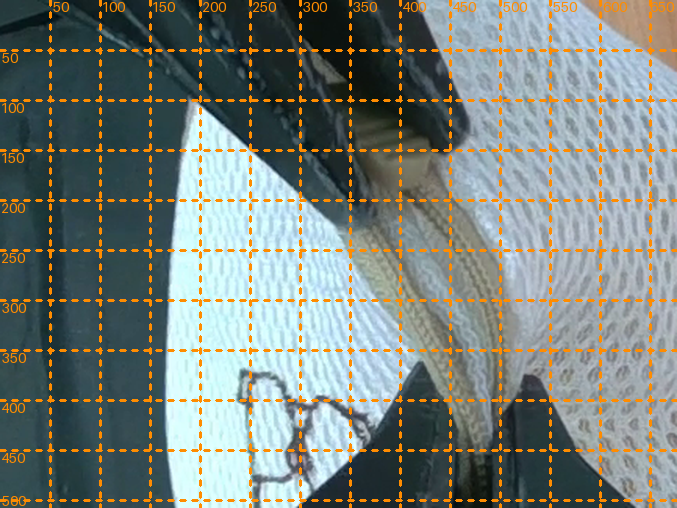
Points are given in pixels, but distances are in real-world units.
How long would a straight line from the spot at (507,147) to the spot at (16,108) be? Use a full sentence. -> Taking depth into account, the spot at (507,147) and the spot at (16,108) are 9.8 inches apart.
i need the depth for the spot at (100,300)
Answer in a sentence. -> The camera's distance to the spot at (100,300) comes out to 13.1 inches.
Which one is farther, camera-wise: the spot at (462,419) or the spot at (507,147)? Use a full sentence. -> Depth comparison of the spot at (462,419) and the spot at (507,147): the farther is the spot at (507,147).
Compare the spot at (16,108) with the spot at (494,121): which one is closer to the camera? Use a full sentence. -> Of the spot at (16,108) and the spot at (494,121), the shallower in depth is the spot at (494,121).
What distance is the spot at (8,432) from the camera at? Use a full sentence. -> The z-distance from the camera to the spot at (8,432) is 13.2 inches.
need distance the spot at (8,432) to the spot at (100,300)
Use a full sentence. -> The distance of the spot at (8,432) from the spot at (100,300) is about 2.0 inches.
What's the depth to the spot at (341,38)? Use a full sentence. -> From the viewpoint of this photo, the spot at (341,38) is 3.9 inches away.
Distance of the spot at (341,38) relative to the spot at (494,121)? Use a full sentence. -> The 3D distance between the spot at (494,121) and the spot at (341,38) comes to 2.2 inches.
